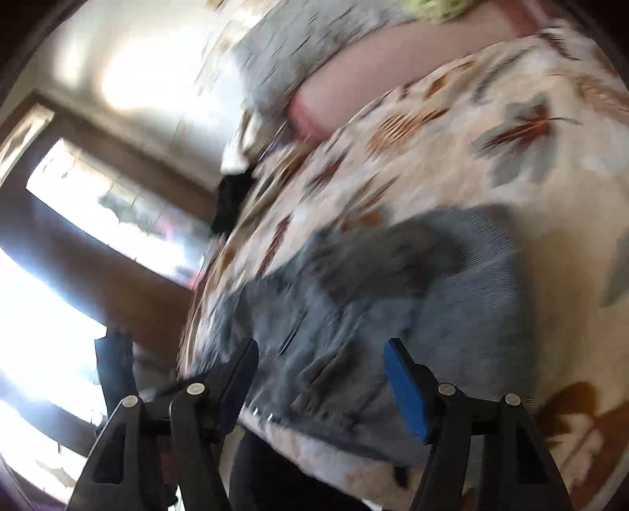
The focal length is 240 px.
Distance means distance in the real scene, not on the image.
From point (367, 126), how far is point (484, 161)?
32.3 cm

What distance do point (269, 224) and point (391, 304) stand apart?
0.438 metres

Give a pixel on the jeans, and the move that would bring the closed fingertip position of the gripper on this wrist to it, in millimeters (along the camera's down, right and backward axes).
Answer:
(413, 307), offset (-15, 69, -40)

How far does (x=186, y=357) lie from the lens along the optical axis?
1.987ft

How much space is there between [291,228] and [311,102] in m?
0.418

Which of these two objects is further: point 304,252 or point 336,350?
point 304,252

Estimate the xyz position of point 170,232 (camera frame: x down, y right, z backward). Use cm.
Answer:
(-25.3, -82.9, -115.0)

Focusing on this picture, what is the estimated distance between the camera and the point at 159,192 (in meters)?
1.112

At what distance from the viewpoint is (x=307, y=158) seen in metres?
0.635

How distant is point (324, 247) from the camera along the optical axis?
10.85 inches

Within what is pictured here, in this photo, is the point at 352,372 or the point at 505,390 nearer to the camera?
the point at 505,390

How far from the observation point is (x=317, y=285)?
258mm

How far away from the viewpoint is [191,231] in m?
1.235

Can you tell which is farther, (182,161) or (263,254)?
(182,161)

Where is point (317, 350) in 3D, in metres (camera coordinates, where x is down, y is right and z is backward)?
(0.069, -0.002, -0.223)

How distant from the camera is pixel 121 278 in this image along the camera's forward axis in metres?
0.923

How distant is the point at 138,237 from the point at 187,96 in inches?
30.68

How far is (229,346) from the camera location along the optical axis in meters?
0.316
